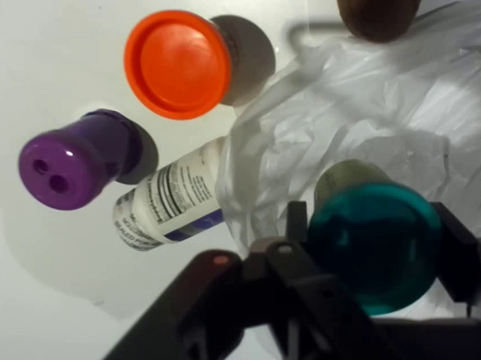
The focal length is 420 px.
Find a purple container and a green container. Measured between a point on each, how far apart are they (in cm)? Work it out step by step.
Purple container: at (75, 158), depth ~ 21.8 cm
Green container: at (373, 240), depth ~ 14.5 cm
Offset in the image plane ~ 14.5 cm
Depth offset = 21.8 - 14.5 = 7.3 cm
Total distance = sqrt(offset in the image plane**2 + depth offset**2) = sqrt(14.5**2 + 7.3**2) = 16.2 cm
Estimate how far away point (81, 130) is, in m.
0.234
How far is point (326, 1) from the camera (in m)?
0.227
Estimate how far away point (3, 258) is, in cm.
33.8
